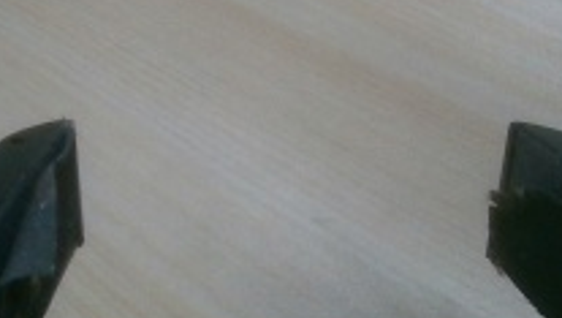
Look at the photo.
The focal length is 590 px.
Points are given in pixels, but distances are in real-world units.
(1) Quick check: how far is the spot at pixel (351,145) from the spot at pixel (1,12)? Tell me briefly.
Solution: Just about 12.8 centimetres.
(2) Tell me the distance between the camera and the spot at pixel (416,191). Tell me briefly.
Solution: Roughly 14.9 centimetres.
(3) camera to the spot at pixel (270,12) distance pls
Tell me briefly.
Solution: 18.2 centimetres or so.
